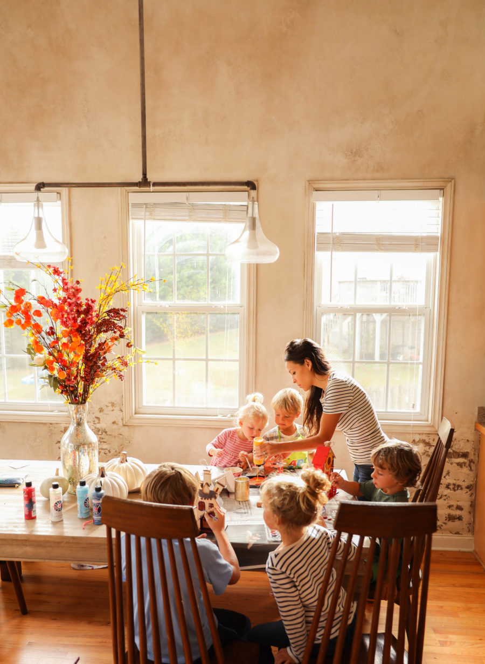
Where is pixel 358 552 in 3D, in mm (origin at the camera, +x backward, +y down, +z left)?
(-1277, 583, -308)

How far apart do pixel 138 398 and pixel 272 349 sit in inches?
40.4

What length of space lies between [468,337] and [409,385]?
0.50m

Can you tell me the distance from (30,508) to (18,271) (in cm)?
201

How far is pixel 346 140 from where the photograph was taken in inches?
121

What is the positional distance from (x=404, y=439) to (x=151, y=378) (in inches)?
71.2

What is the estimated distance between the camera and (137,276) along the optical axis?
3373 mm

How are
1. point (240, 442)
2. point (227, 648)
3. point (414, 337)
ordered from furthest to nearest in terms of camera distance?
point (414, 337) > point (240, 442) > point (227, 648)

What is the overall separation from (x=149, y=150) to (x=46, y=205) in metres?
0.85

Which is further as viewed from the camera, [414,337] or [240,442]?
[414,337]

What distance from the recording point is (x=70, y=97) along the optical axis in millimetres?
3209

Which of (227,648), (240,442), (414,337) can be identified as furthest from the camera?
(414,337)

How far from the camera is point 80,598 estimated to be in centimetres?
260

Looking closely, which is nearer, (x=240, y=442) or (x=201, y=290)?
(x=240, y=442)

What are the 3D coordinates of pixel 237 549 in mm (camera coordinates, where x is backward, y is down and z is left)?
(-1845, 830, 18)

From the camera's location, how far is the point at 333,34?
119 inches

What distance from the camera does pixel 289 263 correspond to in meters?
3.19

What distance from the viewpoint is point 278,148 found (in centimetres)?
312

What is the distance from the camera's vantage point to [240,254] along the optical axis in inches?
83.9

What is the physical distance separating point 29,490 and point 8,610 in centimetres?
91

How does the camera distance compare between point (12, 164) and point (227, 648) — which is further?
point (12, 164)

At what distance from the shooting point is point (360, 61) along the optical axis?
9.91 feet

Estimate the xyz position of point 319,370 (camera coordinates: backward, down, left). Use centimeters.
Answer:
(-250, 20, -40)
